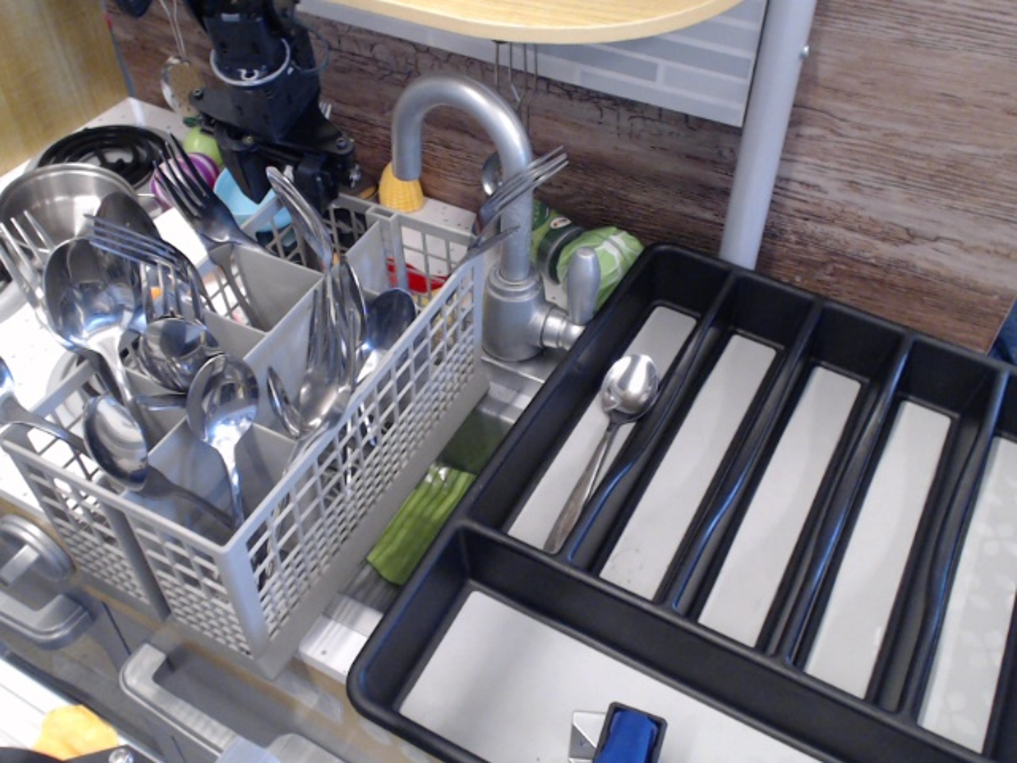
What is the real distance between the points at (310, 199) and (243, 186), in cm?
5.0
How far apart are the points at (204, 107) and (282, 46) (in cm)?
6.9
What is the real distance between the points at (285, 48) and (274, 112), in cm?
3.3
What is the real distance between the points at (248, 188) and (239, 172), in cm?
1.6
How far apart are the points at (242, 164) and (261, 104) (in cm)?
6.4
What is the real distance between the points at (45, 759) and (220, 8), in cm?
35.1
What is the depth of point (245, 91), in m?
0.509
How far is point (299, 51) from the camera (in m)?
0.516
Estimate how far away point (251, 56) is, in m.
0.487
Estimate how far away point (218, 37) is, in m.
0.478
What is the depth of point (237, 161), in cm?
56.1
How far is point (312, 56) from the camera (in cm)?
53.0
